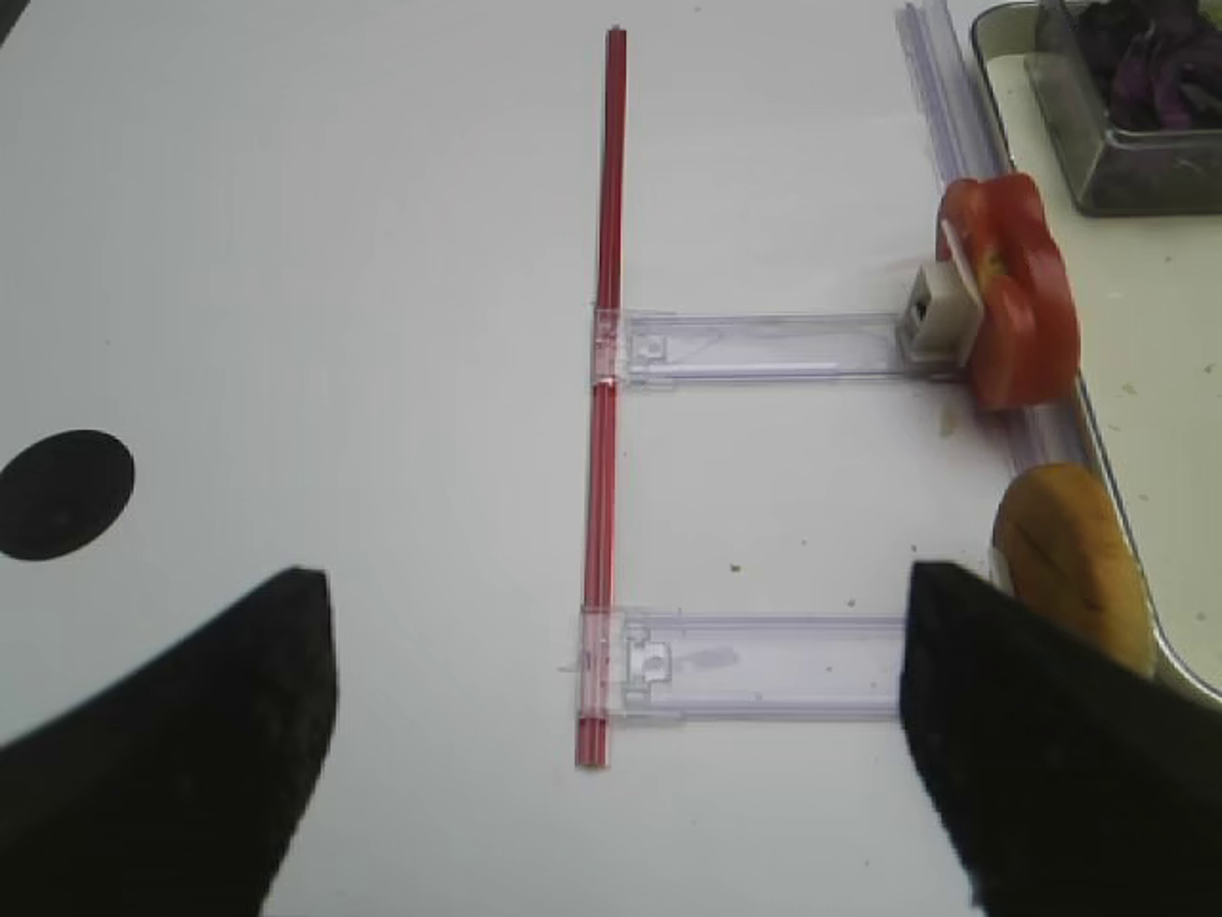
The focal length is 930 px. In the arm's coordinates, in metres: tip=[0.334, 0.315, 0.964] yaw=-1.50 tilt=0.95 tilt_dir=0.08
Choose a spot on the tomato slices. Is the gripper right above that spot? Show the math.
Tomato slices: at (1012, 285)
Going straight down, the gripper lands at: (625, 865)
Offset right in the picture: about 0.143 m
Offset up in the picture: about 0.179 m
Picture right, in the arm's axes = (cos(yaw), sin(yaw)) = (cos(-1.50), sin(-1.50)) = (0.071, -0.997)
Picture up, in the arm's axes = (-sin(yaw), cos(yaw)) = (0.997, 0.071)
Move = offset right * picture right + offset up * picture up = 0.143 * (0.071, -0.997) + 0.179 * (0.997, 0.071) = (0.189, -0.130) m
Target = tip + move = (0.334, 0.315) + (0.189, -0.130) = (0.523, 0.185) m
Distance to move = sqrt(0.189^2 + (-0.130)^2) = 0.229 m
Lined up (within 0.02 m)? 0.229 >= 0.02, so no
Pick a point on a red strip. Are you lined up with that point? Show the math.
Red strip: at (602, 381)
Going straight down, the gripper lands at: (625, 865)
Offset right in the picture: about -0.007 m
Offset up in the picture: about 0.188 m
Picture right, in the arm's axes = (cos(yaw), sin(yaw)) = (cos(-1.50), sin(-1.50)) = (0.071, -0.997)
Picture up, in the arm's axes = (-sin(yaw), cos(yaw)) = (0.997, 0.071)
Move = offset right * picture right + offset up * picture up = -0.007 * (0.071, -0.997) + 0.188 * (0.997, 0.071) = (0.187, 0.020) m
Target = tip + move = (0.334, 0.315) + (0.187, 0.020) = (0.521, 0.335) m
Distance to move = sqrt(0.187^2 + 0.020^2) = 0.188 m
Lined up (within 0.02 m)? 0.188 >= 0.02, so no
